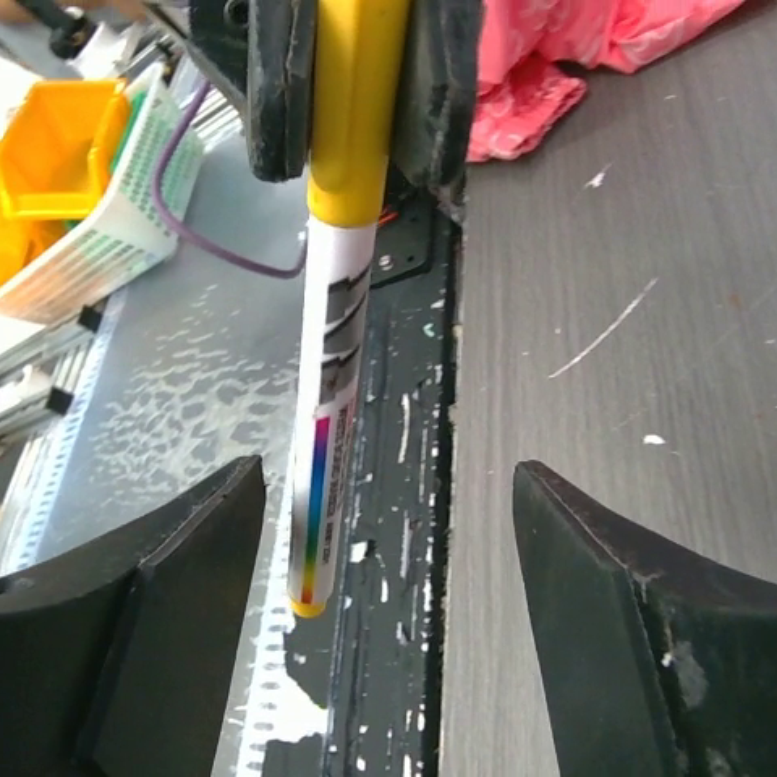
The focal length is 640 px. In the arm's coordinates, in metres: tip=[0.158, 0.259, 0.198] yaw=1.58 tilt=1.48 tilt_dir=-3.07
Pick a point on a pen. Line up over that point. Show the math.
Pen: pixel (360, 44)
Where the gripper would land: (621, 634)
Error right in the picture ≈ 0.049 m (as if seen from straight overhead; perspective puts the point's pixel left of the landing spot)
Error up in the picture ≈ 0.010 m
Picture right, in the arm's axes = (cos(yaw), sin(yaw)) = (cos(1.58), sin(1.58)) = (-0.009, 1.000)
Picture up, in the arm's axes = (-sin(yaw), cos(yaw)) = (-1.000, -0.009)
Move = error right · picture right + error up · picture up = 0.049 · (-0.009, 1.000) + 0.010 · (-1.000, -0.009) = (-0.010, 0.049) m
Target = tip + move = (0.158, 0.259) + (-0.010, 0.049) = (0.148, 0.308) m
Distance to move = √((-0.010)² + 0.049²) = 0.050 m
Lined up to begin with (within 0.02 m)? 0.050 ≥ 0.02, so no
